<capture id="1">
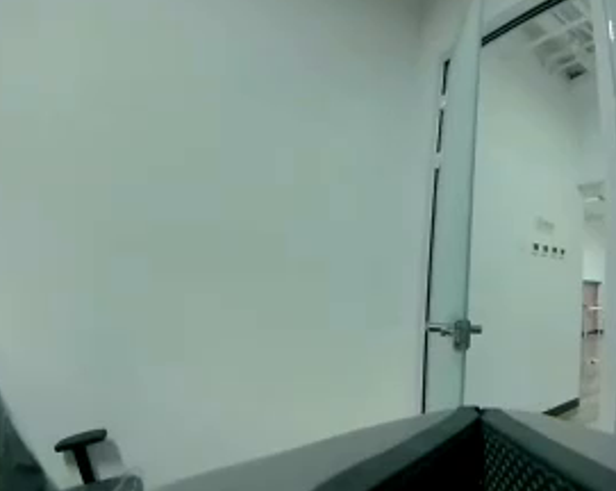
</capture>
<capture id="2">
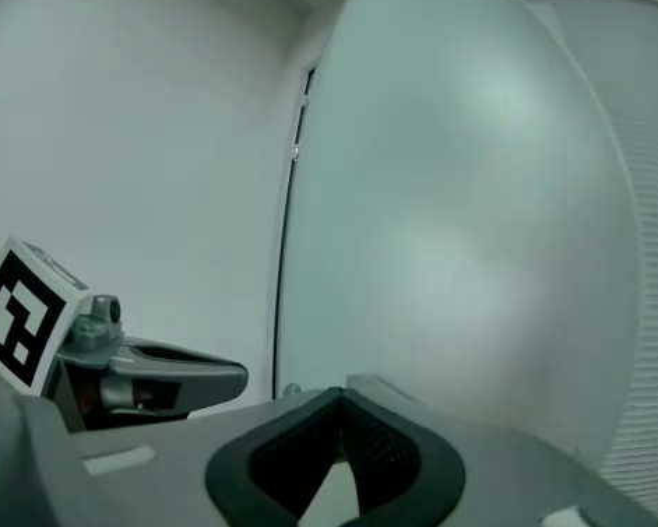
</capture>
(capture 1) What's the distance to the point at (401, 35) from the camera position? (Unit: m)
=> 1.62 meters
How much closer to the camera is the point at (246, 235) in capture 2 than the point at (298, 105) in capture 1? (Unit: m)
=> 0.69 meters
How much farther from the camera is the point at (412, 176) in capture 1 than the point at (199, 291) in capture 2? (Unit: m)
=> 0.91 meters
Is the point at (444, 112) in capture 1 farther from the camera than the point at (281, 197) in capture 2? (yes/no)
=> yes
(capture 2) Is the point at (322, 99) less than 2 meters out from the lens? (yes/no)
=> yes
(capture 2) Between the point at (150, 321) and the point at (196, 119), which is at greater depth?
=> the point at (196, 119)
